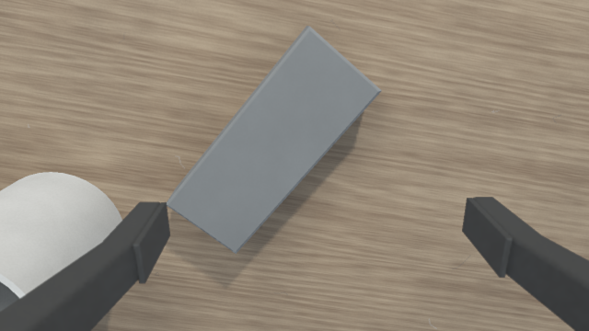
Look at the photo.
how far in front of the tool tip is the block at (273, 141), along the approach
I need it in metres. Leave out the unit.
0.065
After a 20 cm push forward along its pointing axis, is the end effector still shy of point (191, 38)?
no
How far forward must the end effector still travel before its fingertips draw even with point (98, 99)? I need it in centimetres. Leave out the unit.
9.2
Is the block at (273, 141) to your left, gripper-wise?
yes
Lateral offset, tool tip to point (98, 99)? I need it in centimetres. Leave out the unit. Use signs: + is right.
-11.5
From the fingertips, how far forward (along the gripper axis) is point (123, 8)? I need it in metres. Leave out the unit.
0.094
